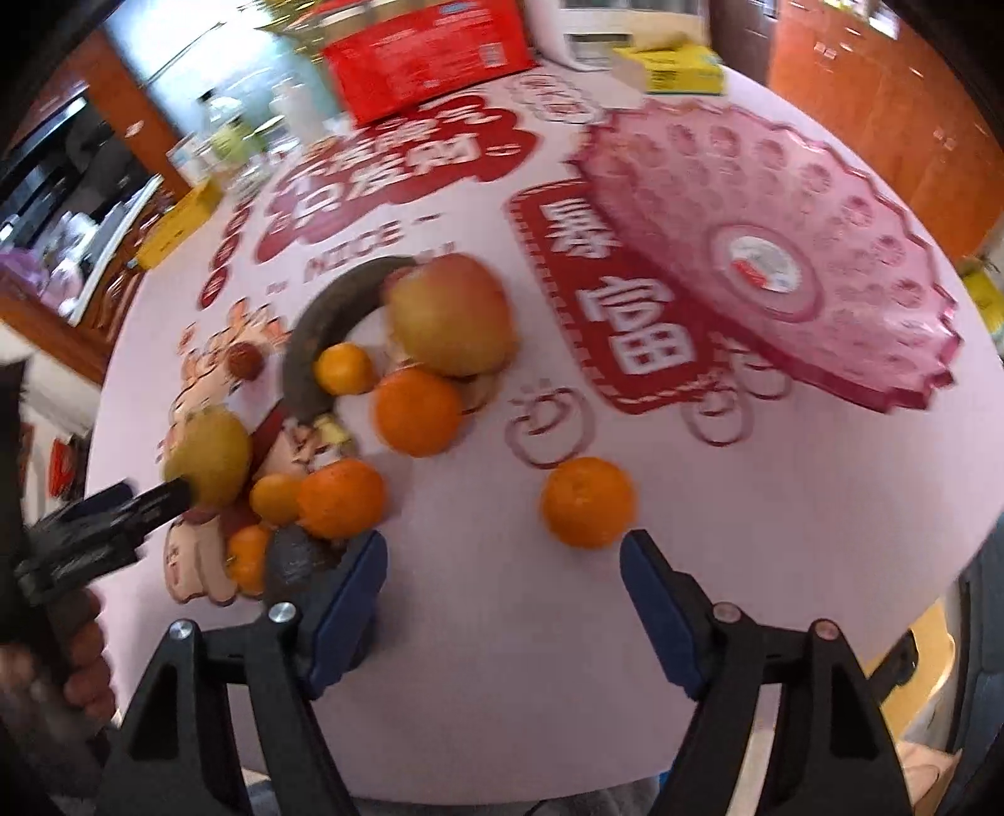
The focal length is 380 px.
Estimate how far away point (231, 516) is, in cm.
21.5
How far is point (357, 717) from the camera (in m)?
0.159
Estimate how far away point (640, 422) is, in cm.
18.8
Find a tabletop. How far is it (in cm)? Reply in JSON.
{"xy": [502, 660], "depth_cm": 16.1}
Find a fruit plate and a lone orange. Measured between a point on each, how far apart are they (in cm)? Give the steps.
Fruit plate: pixel (785, 252), depth: about 20.1 cm
Lone orange: pixel (587, 501), depth: about 14.7 cm
Offset across the image: about 23.5 cm
Depth offset = 20.1 - 14.7 = 5.4 cm
Distance = sqrt(offset across the image^2 + depth offset^2) = sqrt(23.5^2 + 5.4^2) = 24.1 cm
